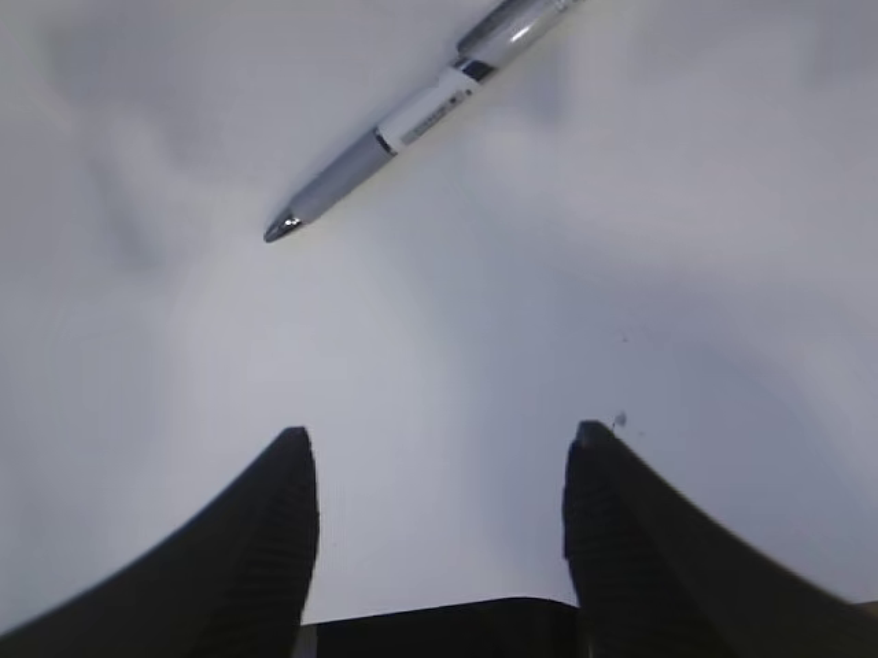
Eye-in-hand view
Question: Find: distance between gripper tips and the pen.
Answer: 0.135 meters

